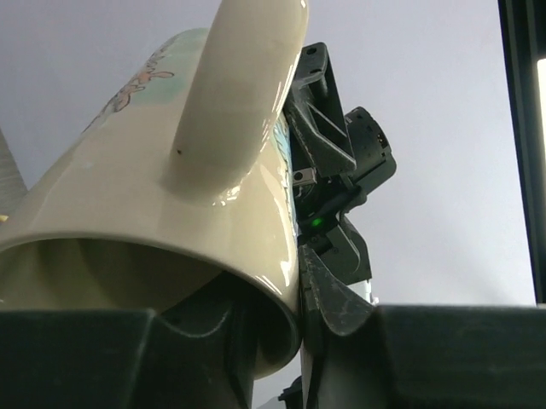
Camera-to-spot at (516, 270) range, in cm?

83.4 centimeters

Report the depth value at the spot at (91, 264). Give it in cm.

13.6 centimeters

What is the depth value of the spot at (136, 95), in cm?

12.3 centimeters

